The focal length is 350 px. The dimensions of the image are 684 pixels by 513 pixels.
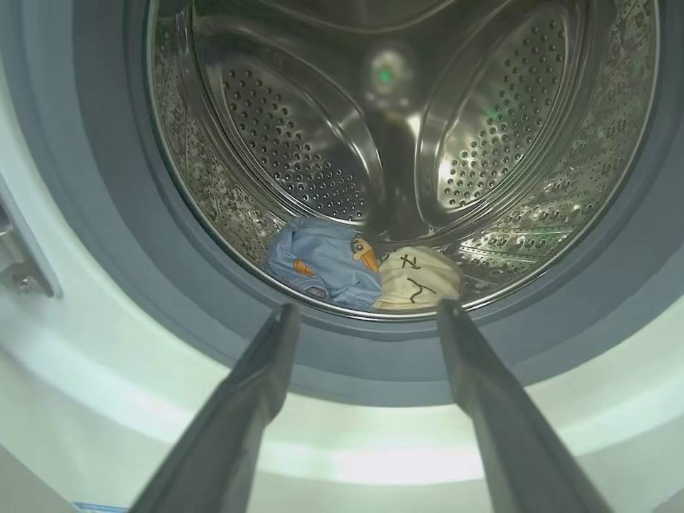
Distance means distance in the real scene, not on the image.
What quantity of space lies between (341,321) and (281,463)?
0.378ft

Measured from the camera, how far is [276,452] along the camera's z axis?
0.886ft

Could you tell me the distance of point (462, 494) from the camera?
27.2 cm

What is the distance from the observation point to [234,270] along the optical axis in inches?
9.70

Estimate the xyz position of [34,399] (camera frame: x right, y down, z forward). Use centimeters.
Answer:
(-18.7, 8.7, 22.3)

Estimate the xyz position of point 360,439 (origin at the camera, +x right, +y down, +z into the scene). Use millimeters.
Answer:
(15, 142, 269)

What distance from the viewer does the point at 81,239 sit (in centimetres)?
16.1

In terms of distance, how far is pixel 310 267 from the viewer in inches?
13.22

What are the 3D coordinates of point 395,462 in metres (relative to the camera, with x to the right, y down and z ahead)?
(0.042, 0.164, 0.274)

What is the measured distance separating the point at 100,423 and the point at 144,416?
28 millimetres

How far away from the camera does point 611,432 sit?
226mm

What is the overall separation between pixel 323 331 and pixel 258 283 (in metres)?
0.059

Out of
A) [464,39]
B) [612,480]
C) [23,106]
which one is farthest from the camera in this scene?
[464,39]

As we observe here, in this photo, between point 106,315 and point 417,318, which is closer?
point 106,315

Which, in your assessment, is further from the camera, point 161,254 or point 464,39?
point 464,39

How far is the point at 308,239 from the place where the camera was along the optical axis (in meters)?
0.350

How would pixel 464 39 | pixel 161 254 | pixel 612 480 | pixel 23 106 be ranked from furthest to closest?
pixel 464 39
pixel 612 480
pixel 161 254
pixel 23 106

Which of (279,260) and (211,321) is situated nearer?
(211,321)

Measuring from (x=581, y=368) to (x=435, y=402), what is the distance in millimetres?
99

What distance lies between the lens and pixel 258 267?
0.273 meters

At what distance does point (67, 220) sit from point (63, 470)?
0.255 metres

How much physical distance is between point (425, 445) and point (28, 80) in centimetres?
30.9

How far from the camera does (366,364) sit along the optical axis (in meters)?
0.242
